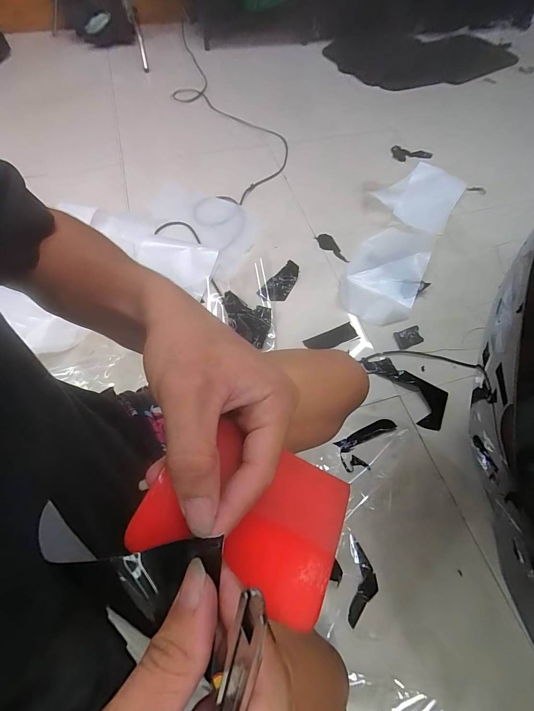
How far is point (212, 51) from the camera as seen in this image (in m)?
1.631

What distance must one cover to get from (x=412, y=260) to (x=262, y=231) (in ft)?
1.645

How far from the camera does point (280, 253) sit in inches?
41.78

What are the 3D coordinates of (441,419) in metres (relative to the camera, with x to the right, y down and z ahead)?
(0.426, 0.156, 0.794)

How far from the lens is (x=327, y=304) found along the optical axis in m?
0.984

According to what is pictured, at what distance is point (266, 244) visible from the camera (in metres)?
1.086

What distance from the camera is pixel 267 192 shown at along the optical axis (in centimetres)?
125.9

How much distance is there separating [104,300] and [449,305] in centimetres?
103.5

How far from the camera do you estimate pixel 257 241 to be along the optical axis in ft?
3.622

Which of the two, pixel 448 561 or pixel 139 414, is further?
pixel 448 561

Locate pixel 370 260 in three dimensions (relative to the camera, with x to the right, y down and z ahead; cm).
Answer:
(33.2, -30.4, 104.4)

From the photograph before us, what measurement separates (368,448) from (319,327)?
14.11 inches

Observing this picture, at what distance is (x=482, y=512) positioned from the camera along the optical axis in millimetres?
685

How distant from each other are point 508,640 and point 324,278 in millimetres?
918

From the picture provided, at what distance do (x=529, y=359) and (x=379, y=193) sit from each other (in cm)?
80.4

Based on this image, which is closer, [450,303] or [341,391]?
[341,391]

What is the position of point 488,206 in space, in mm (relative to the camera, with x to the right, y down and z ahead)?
(838, -565, 1233)

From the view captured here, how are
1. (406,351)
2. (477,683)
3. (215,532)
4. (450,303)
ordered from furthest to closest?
(450,303) → (406,351) → (477,683) → (215,532)

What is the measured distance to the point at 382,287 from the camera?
1004 millimetres

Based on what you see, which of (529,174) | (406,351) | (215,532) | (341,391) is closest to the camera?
(215,532)

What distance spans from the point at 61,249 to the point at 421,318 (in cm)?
91.9

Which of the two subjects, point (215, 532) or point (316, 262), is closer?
point (215, 532)

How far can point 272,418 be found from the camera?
0.557 feet
